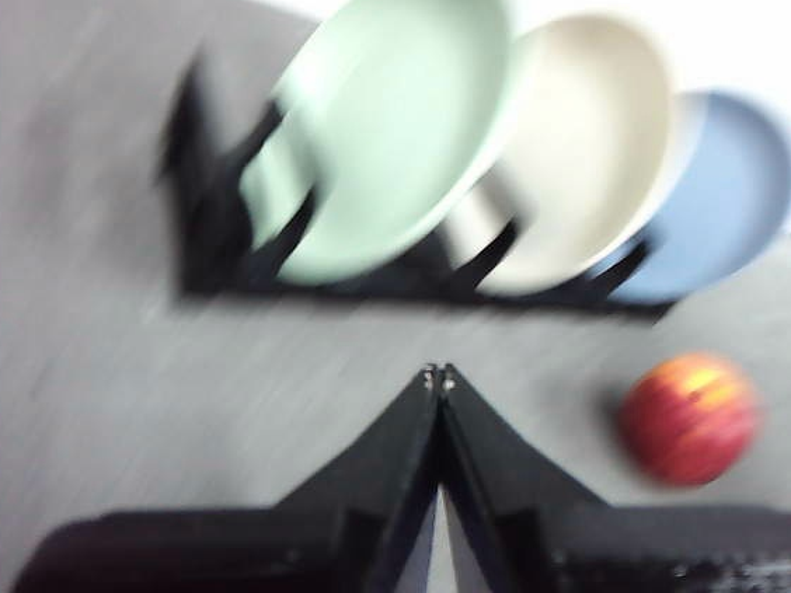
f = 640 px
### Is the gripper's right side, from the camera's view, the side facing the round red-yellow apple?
yes

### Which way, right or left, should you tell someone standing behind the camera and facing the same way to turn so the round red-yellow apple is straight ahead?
right

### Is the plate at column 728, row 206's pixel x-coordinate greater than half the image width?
yes

